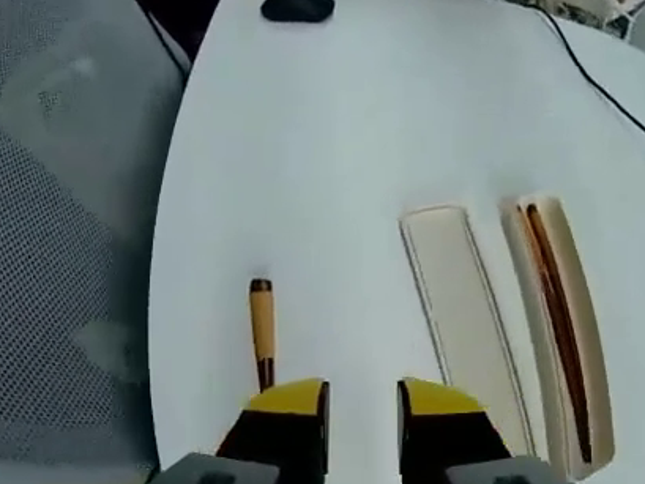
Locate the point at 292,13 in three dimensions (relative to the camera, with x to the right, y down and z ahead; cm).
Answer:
(-4.7, -29.9, 36.3)

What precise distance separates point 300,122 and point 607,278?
12.91 inches

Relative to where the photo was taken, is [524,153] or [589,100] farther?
[589,100]

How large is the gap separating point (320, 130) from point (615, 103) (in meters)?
0.431

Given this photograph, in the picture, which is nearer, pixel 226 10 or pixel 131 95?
pixel 131 95

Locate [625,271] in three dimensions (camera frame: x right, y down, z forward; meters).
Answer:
(0.295, 0.033, 0.226)

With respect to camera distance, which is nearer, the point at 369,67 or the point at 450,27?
the point at 369,67

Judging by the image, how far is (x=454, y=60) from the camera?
1.109ft

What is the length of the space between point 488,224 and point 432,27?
1.003 ft

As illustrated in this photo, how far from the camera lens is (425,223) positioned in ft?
0.819

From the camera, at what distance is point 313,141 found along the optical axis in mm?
284

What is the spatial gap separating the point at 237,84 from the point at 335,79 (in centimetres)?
10.4

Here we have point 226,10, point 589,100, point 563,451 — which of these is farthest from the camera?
point 226,10

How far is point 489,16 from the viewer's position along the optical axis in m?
0.399

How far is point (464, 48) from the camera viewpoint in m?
0.351

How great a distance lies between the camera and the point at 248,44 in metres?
0.352

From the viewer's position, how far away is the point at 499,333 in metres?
0.212

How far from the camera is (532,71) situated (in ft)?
1.112

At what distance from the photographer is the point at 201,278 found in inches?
9.30

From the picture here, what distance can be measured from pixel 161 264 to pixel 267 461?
21.0 centimetres

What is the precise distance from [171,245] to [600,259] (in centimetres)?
38.0

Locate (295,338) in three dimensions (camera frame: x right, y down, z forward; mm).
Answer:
(-19, 65, 218)

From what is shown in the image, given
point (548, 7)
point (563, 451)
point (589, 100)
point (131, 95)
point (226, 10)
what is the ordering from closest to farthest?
point (563, 451)
point (131, 95)
point (589, 100)
point (226, 10)
point (548, 7)
